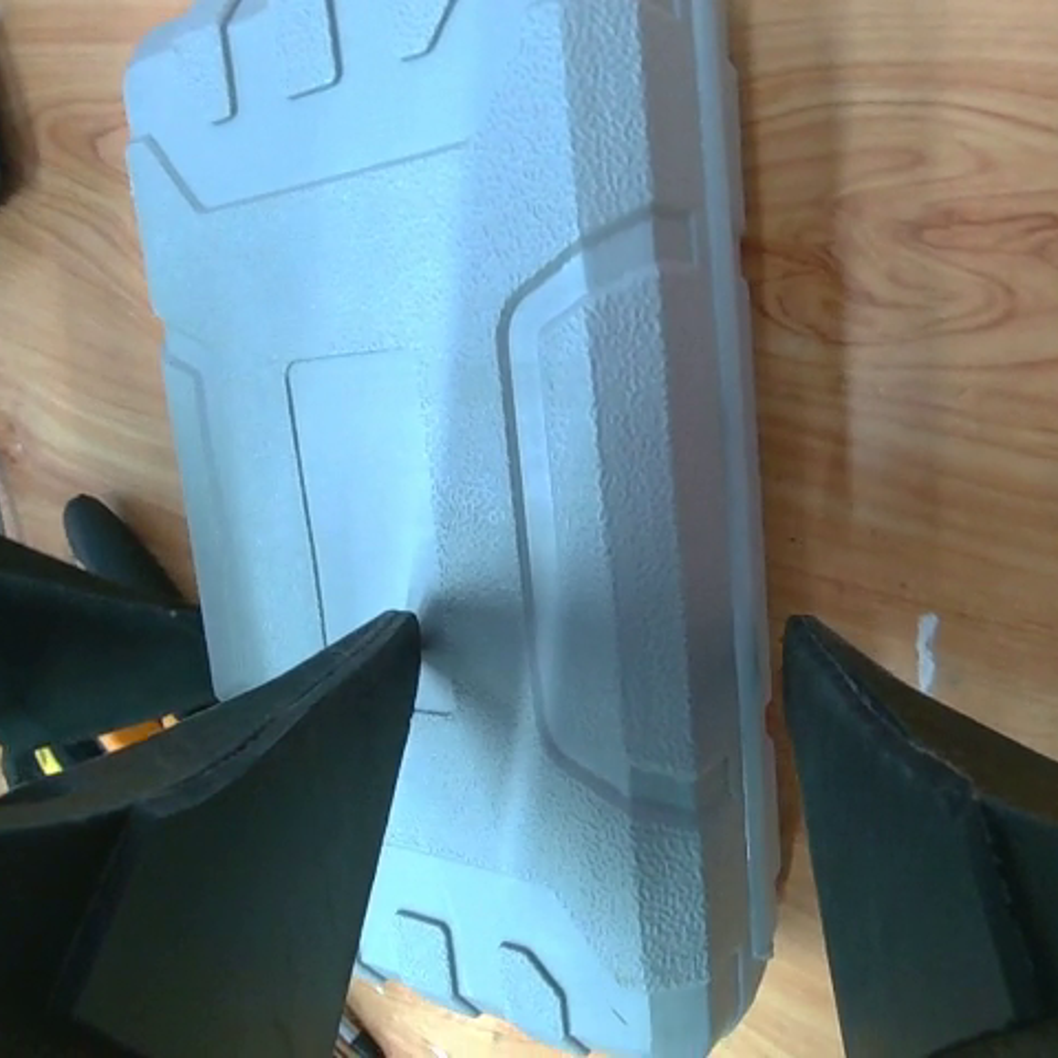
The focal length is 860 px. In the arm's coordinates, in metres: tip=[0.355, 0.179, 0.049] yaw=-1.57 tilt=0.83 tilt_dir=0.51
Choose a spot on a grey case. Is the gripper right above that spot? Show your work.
Grey case: pixel (444, 225)
Going straight down, the gripper lands at: (597, 636)
Error right in the picture: about -0.019 m
Error up in the picture: about 0.068 m
Picture right, in the arm's axes = (cos(yaw), sin(yaw)) = (cos(-1.57), sin(-1.57)) = (0.001, -1.000)
Picture up, in the arm's axes = (-sin(yaw), cos(yaw)) = (1.000, 0.001)
Move = error right * picture right + error up * picture up = -0.019 * (0.001, -1.000) + 0.068 * (1.000, 0.001) = (0.068, 0.019) m
Target = tip + move = (0.355, 0.179) + (0.068, 0.019) = (0.423, 0.198) m
Length of the move = sqrt(0.068^2 + 0.019^2) = 0.071 m
Lined up (within 0.02 m)? 0.071 >= 0.02, so no
